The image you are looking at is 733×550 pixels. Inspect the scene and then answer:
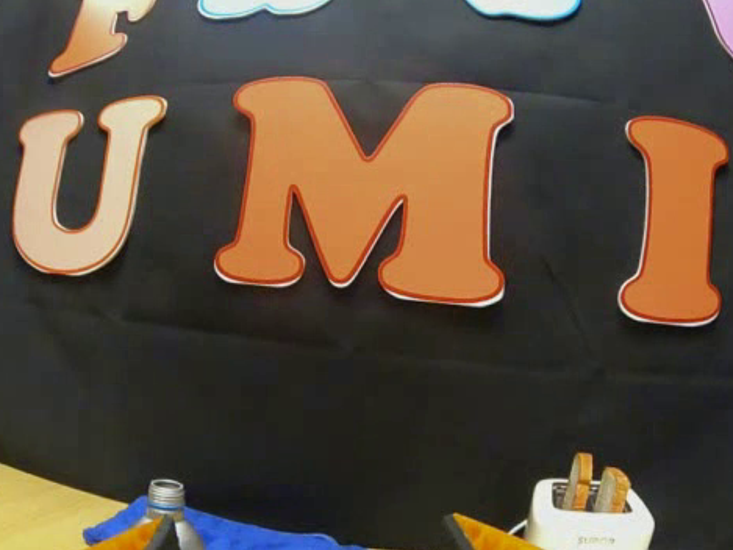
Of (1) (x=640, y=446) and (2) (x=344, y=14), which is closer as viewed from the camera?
(1) (x=640, y=446)

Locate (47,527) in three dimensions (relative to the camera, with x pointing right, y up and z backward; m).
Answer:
(-0.355, -0.323, -0.416)

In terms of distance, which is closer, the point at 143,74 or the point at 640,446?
the point at 640,446

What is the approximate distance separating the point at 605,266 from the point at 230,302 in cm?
42.1

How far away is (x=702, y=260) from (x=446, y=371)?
1.093 feet

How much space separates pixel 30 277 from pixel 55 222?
0.319 feet

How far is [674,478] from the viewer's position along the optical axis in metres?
0.46

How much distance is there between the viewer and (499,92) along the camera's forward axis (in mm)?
552

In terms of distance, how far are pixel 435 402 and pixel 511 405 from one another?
0.274 ft

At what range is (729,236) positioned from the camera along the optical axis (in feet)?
1.58

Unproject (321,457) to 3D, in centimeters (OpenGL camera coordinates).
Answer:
(-4.8, -23.3, -53.2)

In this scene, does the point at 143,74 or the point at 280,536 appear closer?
the point at 280,536

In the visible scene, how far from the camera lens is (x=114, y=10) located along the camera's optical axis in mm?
710

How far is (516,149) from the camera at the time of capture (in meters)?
0.54

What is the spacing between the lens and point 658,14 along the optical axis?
0.56 meters

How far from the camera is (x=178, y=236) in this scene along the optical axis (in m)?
0.57

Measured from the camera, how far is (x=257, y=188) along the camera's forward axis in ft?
1.85
